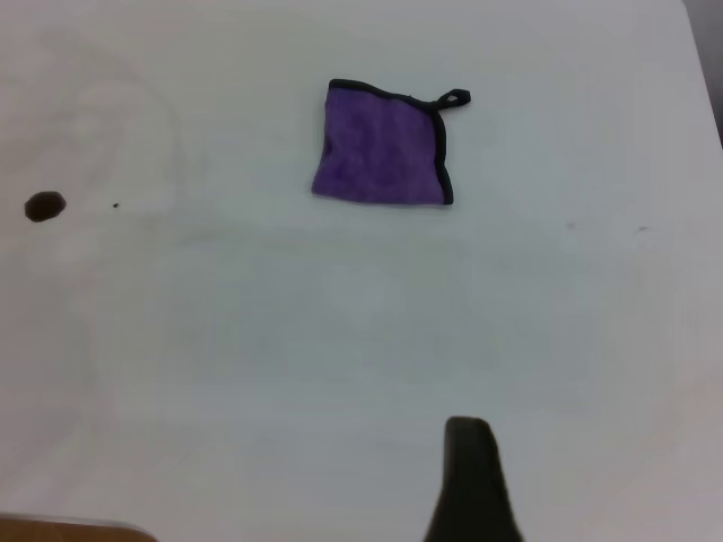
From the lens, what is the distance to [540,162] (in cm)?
59.7

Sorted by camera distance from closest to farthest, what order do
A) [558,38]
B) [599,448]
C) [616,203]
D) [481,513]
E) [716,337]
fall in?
1. [481,513]
2. [599,448]
3. [716,337]
4. [616,203]
5. [558,38]

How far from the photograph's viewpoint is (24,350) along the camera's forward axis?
0.496 metres

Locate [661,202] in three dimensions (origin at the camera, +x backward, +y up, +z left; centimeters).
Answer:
(-58.0, 6.2, -25.6)

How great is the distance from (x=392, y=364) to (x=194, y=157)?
0.247 m

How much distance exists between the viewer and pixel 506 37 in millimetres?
670

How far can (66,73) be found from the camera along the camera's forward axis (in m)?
0.625

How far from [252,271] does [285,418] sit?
12.1cm

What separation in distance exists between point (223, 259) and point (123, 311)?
0.272ft

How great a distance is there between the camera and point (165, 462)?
18.14 inches

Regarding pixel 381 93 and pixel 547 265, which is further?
pixel 381 93

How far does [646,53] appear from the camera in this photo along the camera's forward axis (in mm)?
666

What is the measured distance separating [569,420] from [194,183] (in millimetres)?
346

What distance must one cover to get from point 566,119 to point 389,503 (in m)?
0.375

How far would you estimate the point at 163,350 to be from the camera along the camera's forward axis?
1.638 ft

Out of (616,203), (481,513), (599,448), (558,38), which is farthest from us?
(558,38)

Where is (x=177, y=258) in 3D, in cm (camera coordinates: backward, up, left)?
(-53.7, 1.5, 13.8)

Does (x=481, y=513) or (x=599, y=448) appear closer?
(x=481, y=513)

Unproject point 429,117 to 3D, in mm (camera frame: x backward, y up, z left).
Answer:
(-601, 139, -65)

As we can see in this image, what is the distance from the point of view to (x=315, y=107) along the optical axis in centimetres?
61.8

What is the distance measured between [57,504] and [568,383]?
356 millimetres

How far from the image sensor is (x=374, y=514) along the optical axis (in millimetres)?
449

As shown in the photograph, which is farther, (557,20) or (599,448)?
(557,20)
